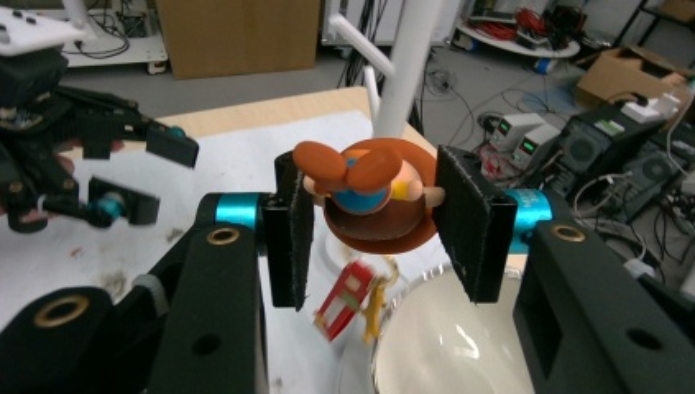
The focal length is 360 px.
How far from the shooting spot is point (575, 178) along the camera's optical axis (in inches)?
52.25

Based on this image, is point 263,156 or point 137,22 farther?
point 137,22

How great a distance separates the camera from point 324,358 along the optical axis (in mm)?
272

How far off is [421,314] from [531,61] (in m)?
2.862

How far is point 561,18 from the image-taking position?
264.0 centimetres

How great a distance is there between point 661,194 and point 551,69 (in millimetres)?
1537

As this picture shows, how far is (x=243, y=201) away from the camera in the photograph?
88 millimetres

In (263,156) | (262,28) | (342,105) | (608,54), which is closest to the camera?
(263,156)

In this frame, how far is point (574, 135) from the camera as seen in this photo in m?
1.297

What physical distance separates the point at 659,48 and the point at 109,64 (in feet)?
11.114

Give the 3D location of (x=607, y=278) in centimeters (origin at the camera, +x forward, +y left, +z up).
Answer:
(6.1, -4.5, -1.4)

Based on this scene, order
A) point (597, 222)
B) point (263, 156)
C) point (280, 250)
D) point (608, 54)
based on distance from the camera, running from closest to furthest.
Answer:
point (280, 250), point (263, 156), point (597, 222), point (608, 54)

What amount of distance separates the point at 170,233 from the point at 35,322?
0.303 meters

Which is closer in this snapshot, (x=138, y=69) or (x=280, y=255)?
(x=280, y=255)

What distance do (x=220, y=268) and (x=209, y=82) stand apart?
6.234 feet

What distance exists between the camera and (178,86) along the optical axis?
1.688 meters

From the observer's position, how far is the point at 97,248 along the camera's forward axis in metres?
0.311

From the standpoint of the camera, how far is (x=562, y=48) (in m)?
2.493

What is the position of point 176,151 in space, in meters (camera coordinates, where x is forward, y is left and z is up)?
(0.280, 0.134, 0.036)

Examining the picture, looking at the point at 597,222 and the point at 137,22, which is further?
the point at 137,22

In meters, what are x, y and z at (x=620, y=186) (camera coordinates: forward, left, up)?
(1.340, -1.029, 0.040)

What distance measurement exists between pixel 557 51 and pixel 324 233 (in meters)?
2.723

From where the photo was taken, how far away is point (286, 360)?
267 mm
